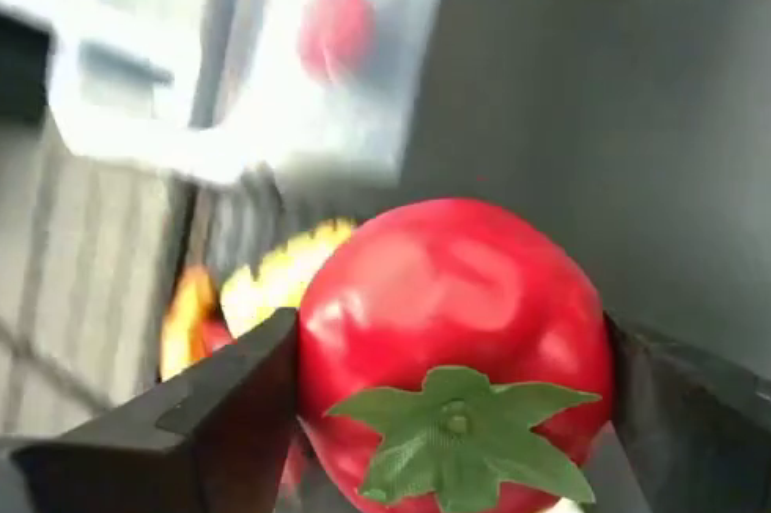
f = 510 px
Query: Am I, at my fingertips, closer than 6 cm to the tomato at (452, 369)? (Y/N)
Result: Y
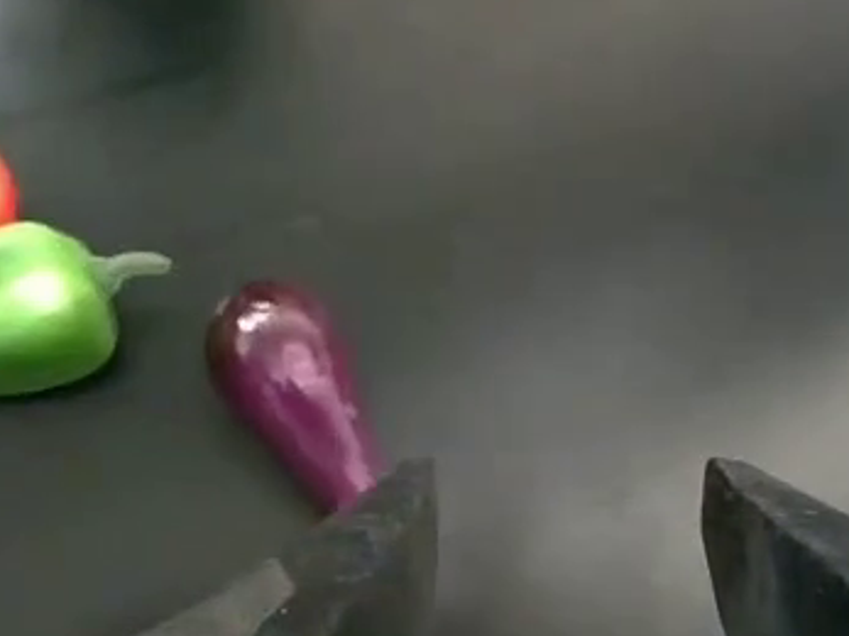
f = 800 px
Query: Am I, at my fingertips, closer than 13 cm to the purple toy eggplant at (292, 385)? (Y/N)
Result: Y
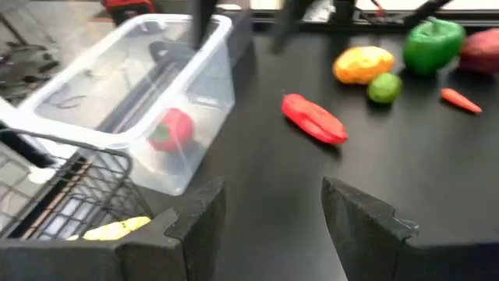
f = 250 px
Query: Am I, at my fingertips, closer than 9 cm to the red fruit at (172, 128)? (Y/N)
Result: N
